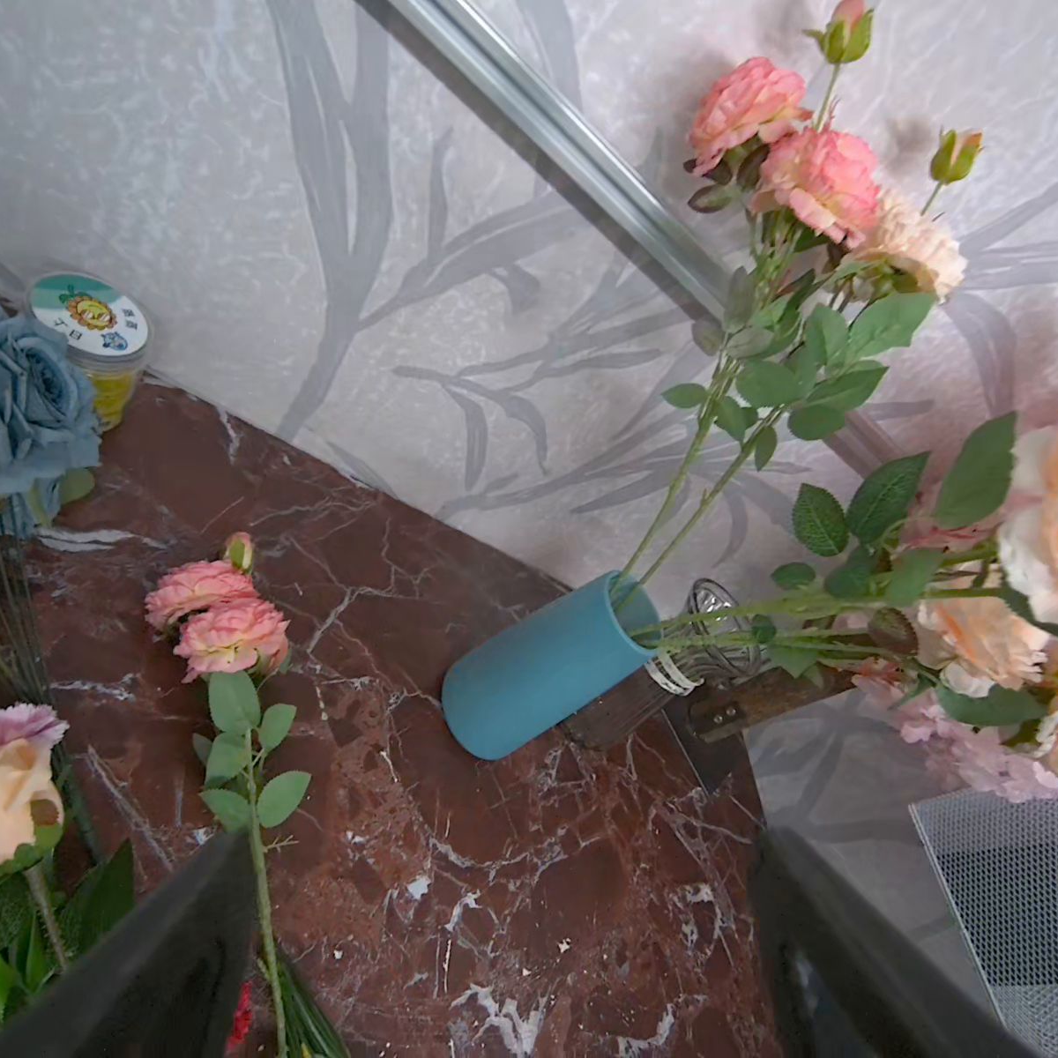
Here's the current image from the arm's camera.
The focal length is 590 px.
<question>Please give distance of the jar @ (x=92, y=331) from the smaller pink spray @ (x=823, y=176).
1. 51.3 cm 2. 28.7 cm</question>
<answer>1</answer>
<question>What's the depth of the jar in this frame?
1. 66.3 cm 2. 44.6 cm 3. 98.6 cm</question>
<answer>2</answer>
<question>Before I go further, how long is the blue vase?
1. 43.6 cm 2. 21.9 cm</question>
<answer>2</answer>
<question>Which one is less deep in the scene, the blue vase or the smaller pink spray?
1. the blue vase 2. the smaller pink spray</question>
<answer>2</answer>
